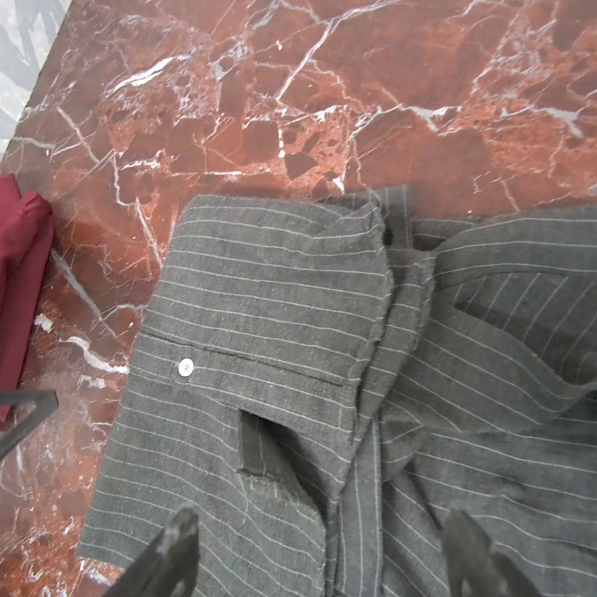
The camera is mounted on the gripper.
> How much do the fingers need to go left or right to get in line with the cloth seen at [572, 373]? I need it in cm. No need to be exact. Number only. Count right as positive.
14
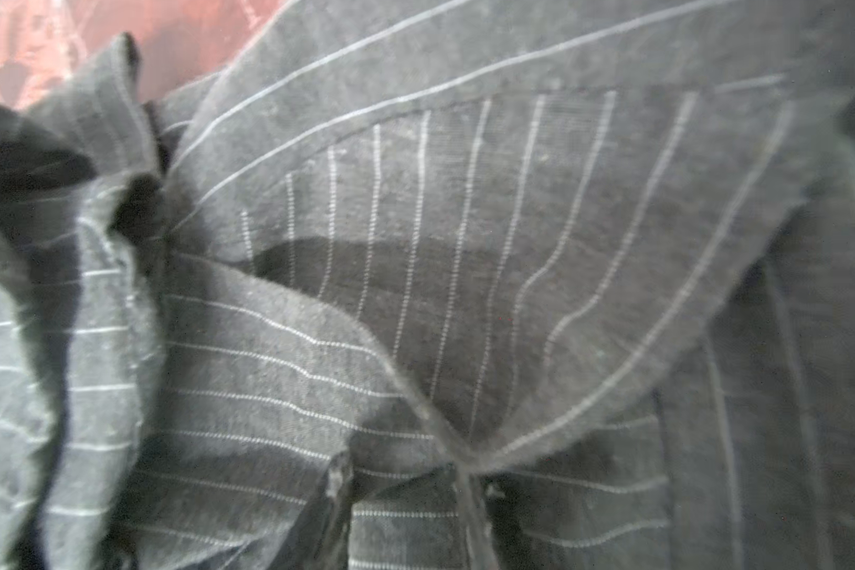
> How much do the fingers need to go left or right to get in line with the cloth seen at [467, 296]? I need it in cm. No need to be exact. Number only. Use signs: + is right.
2
